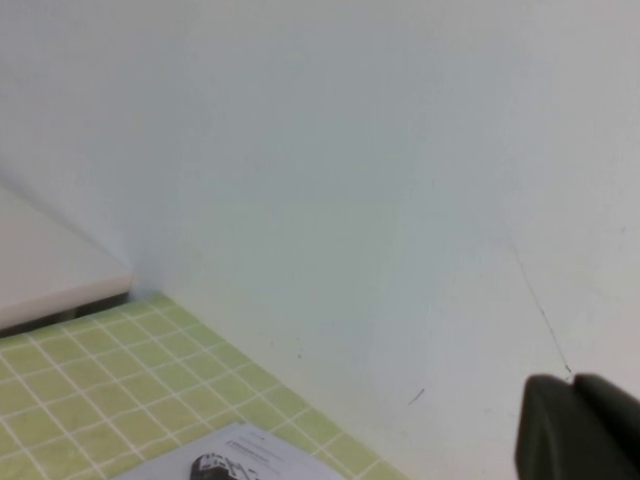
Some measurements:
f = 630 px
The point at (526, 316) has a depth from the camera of 54.6 cm.
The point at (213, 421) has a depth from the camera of 65.0 cm.
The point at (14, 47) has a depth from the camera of 93.5 cm.
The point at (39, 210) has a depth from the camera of 100.1 cm.
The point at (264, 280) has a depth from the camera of 73.2 cm.
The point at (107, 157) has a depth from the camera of 86.1 cm.
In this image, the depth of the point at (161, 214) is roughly 81.8 cm.
